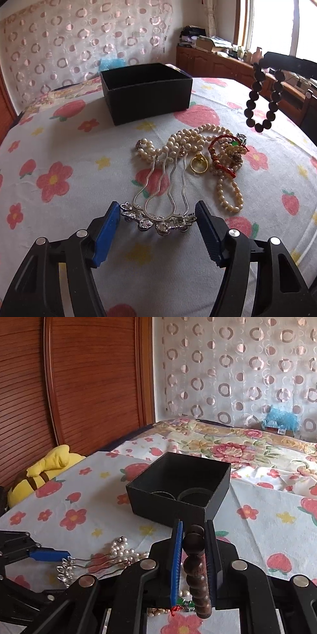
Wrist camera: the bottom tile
Identify whichever of pixel (x=153, y=350) and pixel (x=112, y=493) lies farther from the camera.
pixel (x=153, y=350)
How far does pixel (x=241, y=328) sit from the black box near (x=176, y=491), in meters?
2.02
closer to camera: the black box near (x=176, y=491) or pixel (x=246, y=557)?
pixel (x=246, y=557)
Is it the case that pixel (x=74, y=496) lies farther from the camera than pixel (x=70, y=550)? Reply YES or NO.
YES
Work out how far pixel (x=154, y=474) is from the camera's viewpoint. (in meters)
0.36
Based on this photo, what's the distance between pixel (x=70, y=550) and pixel (x=246, y=557), in meters?
0.25
